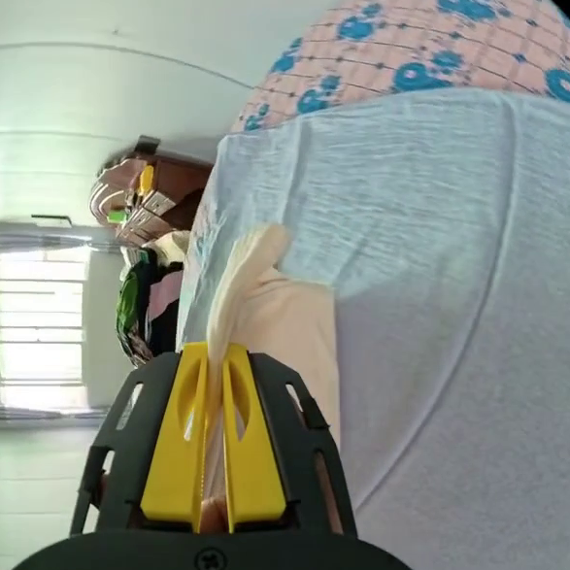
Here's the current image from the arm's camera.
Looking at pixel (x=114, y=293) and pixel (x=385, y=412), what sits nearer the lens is pixel (x=385, y=412).
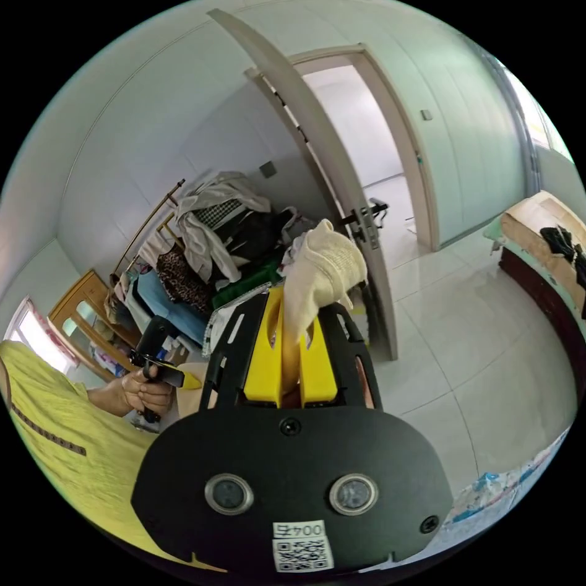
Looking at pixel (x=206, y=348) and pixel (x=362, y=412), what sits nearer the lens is pixel (x=362, y=412).
